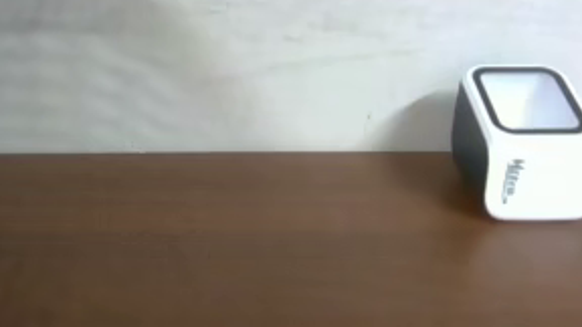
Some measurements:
1. Pick the nearer of pixel 558,265 and pixel 510,93.
[A] pixel 558,265
[B] pixel 510,93
[A] pixel 558,265
2. Pixel 488,89: more than 23cm from the lens or not?
[A] No
[B] Yes
[B] Yes
3. Using depth, how far is pixel 41,27 from pixel 510,93?
[A] 13.1cm
[B] 7.5cm
[C] 40.5cm
[D] 23.1cm
[C] 40.5cm
